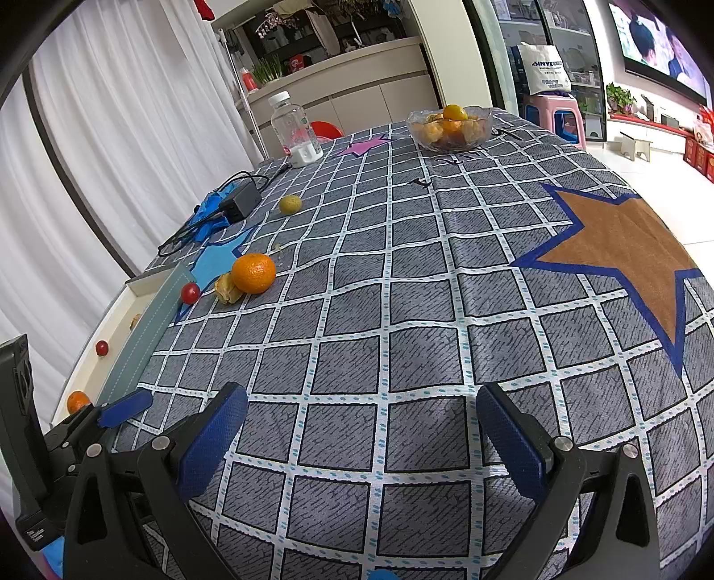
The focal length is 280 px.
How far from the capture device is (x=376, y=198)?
26.5 cm

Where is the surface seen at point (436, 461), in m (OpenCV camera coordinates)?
(0.032, 0.064, 0.097)

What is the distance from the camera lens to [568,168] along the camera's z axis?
0.193m

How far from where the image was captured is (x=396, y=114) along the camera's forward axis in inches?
48.04

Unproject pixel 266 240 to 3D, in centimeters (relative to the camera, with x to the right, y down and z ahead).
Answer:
(-10.1, -7.0, 28.1)

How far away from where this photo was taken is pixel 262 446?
12.4cm

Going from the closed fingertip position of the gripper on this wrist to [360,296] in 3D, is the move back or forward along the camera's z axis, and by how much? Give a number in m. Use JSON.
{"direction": "forward", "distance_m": 0.044}

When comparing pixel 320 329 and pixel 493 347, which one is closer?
pixel 493 347

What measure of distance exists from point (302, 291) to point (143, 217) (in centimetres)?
85.1

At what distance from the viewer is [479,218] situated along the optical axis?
0.625ft

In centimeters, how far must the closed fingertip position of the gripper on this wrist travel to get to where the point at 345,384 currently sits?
1.1

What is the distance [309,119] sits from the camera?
1.266 meters

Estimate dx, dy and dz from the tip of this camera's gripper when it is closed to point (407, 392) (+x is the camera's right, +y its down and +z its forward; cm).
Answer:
(2.1, 0.4, -0.7)

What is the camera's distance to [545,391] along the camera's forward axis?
97mm

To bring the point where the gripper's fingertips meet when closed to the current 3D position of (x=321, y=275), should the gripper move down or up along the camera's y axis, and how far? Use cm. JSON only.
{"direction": "up", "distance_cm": 5.9}

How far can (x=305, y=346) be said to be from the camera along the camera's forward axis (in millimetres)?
160

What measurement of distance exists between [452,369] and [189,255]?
1.343 ft

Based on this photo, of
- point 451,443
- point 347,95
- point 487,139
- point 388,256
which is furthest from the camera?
point 347,95

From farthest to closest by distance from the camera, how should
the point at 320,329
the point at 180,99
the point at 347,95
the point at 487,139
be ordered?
the point at 347,95 → the point at 180,99 → the point at 487,139 → the point at 320,329

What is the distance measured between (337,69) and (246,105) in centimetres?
53.9

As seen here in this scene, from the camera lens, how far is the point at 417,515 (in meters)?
0.083

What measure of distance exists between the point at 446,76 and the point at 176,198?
1318 mm

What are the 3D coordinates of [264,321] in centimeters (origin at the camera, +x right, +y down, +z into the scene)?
(-6.8, 1.1, 19.2)

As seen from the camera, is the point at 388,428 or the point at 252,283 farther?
the point at 252,283

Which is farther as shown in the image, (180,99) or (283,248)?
(180,99)

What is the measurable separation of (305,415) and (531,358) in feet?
0.374

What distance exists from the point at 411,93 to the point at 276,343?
152.5 cm
